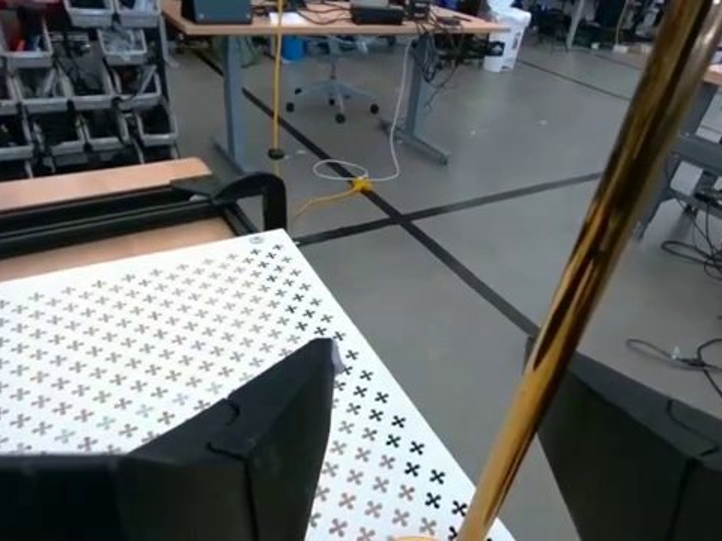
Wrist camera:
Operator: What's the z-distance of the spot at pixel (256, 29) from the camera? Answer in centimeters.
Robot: Around 202.4 cm.
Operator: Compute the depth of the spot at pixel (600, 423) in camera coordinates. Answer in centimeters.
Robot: 7.4 cm from the camera.
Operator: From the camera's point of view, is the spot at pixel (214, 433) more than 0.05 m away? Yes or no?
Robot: Yes.
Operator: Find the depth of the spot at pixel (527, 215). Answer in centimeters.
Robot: About 250.4 cm.
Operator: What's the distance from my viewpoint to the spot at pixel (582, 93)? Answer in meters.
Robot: Roughly 4.564 m.
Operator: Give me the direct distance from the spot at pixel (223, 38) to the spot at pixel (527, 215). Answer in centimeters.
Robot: 170.8 cm or so.
